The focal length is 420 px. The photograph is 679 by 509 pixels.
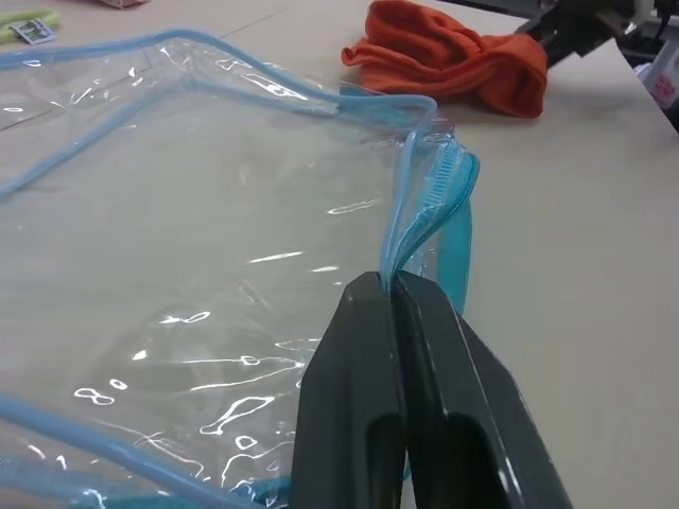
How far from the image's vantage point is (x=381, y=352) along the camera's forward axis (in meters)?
0.064

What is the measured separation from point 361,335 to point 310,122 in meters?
0.212

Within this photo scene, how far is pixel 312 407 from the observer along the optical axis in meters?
0.061

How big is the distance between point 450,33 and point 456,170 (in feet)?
0.799

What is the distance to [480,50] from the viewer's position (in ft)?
0.988

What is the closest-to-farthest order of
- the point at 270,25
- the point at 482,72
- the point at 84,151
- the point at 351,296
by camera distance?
1. the point at 351,296
2. the point at 84,151
3. the point at 482,72
4. the point at 270,25

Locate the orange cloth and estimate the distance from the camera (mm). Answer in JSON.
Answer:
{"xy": [451, 65], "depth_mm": 311}

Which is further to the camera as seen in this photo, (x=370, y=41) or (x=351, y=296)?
(x=370, y=41)

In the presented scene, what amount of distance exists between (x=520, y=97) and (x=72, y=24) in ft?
1.266

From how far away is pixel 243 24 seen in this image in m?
0.416

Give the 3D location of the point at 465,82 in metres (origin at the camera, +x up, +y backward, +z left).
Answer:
(0.125, -0.297, -0.090)

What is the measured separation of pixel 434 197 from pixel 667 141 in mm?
336

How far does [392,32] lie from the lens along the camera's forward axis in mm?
320

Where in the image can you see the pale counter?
(593, 275)

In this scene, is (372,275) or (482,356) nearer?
(482,356)

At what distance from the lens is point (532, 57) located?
289mm

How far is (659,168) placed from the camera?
29.0cm

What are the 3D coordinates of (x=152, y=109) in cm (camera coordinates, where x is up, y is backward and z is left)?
(8.7, -24.5, 11.0)

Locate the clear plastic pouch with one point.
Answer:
[181,244]

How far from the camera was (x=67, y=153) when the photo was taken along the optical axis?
0.682ft
